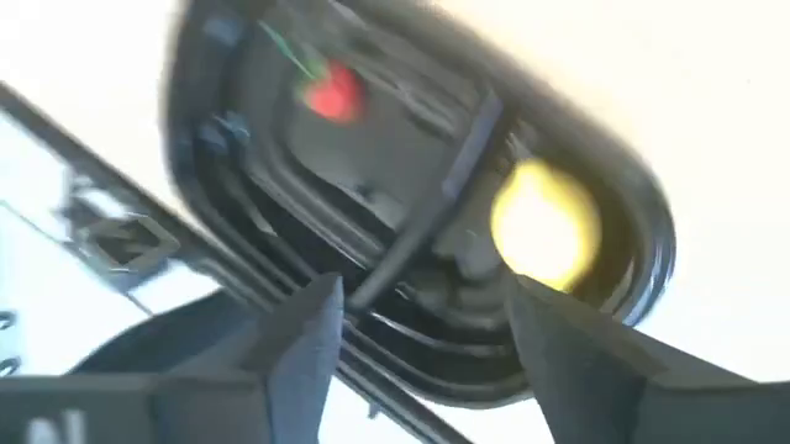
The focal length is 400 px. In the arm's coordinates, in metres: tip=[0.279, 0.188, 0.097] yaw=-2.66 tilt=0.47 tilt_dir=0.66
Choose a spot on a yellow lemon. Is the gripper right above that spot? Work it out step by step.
Yellow lemon: pixel (544, 211)
Going straight down, the gripper lands at: (497, 200)
Offset right in the image ~ 0.020 m
Offset up in the image ~ 0.000 m
Image right, in the arm's axes = (cos(yaw), sin(yaw)) = (cos(-2.66), sin(-2.66)) = (-0.886, -0.463)
Image up, in the arm's axes = (-sin(yaw), cos(yaw)) = (0.463, -0.886)
Move = offset right * image right + offset up * image up = 0.020 * (-0.886, -0.463) + 0.000 * (0.463, -0.886) = (-0.018, -0.009) m
Goal = tip + move = (0.279, 0.188) + (-0.018, -0.009) = (0.261, 0.179) m
Distance to move = sqrt((-0.018)**2 + (-0.009)**2) = 0.02012 m
Lined up (within 0.02 m)? 0.02012 >= 0.02, so no
